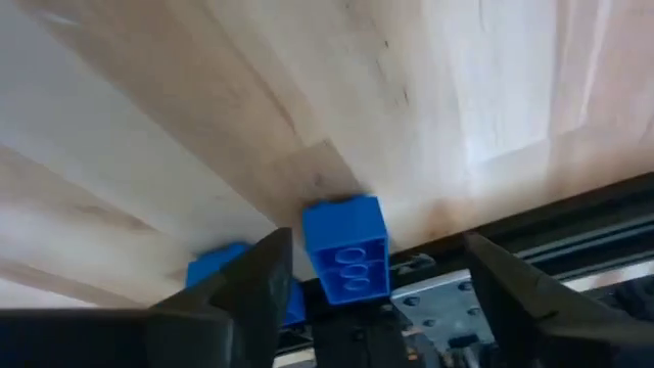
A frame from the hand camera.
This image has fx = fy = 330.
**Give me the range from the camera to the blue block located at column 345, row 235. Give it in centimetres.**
Around 12.6 cm.

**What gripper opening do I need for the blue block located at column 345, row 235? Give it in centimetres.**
Around 3.1 cm.

